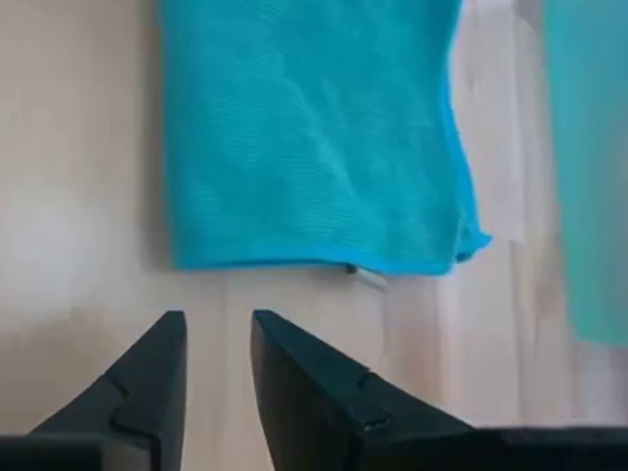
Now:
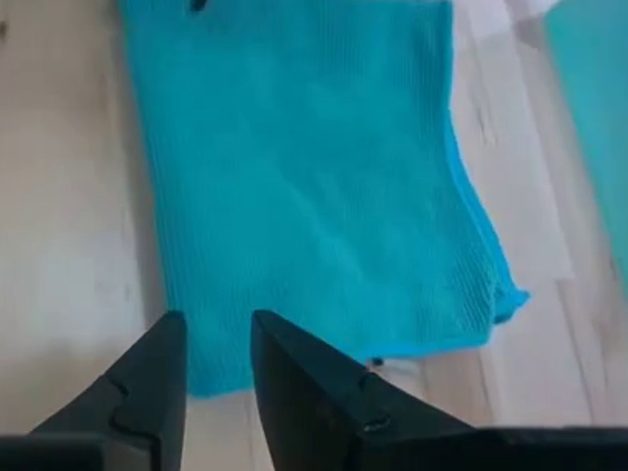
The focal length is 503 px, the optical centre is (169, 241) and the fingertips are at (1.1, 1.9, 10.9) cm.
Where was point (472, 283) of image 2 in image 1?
[444, 215]
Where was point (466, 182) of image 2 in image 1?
[452, 125]
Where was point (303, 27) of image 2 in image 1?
out of view
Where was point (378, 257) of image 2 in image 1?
[367, 177]
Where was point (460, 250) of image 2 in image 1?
[437, 185]
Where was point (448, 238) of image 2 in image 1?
[426, 175]
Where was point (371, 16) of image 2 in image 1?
out of view
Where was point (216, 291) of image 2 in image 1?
[219, 178]
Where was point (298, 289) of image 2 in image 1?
[292, 194]
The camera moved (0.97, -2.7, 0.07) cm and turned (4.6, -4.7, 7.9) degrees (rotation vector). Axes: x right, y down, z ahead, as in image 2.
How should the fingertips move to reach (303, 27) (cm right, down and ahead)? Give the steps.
Match in image 1: out of view, so can't triangulate
Estimated depth ~ 21.0 cm
Right of the camera = (x - centre x) * depth / focal length = (303 - 169) * 21.0 / 503 = 5.6 cm
Down from the camera = (y - centre y) * depth / focal length = (27 - 241) * 21.0 / 503 = -8.9 cm
Offset = (right, down, depth) - fingertips = (5.6, -8.9, 21.0) - (1.1, 1.9, 10.9) = (4.5, -10.8, 10.1) cm
Would the fingertips close on that exact spot? no
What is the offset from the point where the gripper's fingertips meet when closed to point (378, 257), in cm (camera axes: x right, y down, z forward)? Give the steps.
Match in image 1: (367, 177)
Lens distortion: small
Corrected for the turn = (367, 177) rotated by (-4.6, 4.7, -7.9) degrees = (406, 186)
Disparity in y = 186 - 257 = -71 px
Pixels from centre = 186 - 241 = -55 px
Depth = (focal length * move down - pixels from centre * move ahead) / disparity = (503 * (-2.7) - (-55) * 0.07) / (-71) = (-1358.1 - (-3.85)) / (-71) = -1354.25 / (-71) = 19.1 cm
Right of the camera = (x - centre x) * depth / focal length = (378 - 169) * 19.1 / 503 = 7.9 cm
Down from the camera = (y - centre y) * depth / focal length = (257 - 241) * 19.1 / 503 = 0.6 cm
Offset = (right, down, depth) - fingertips = (7.9, 0.6, 19.1) - (1.1, 1.9, 10.9) = (6.8, -1.3, 8.2) cm
Would the fingertips close on that exact spot? no
